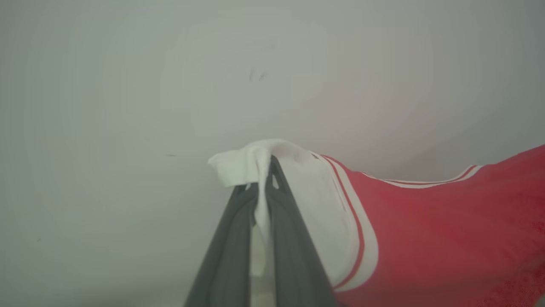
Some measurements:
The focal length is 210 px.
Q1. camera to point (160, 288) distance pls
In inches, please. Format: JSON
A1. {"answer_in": 14.4}

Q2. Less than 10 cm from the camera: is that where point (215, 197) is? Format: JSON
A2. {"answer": false}

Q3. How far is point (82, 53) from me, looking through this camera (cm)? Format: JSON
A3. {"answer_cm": 20.1}

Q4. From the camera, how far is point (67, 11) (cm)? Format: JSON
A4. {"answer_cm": 18.4}

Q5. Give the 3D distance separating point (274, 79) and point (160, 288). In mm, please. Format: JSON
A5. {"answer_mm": 411}

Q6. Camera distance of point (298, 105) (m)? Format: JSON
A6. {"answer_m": 0.248}

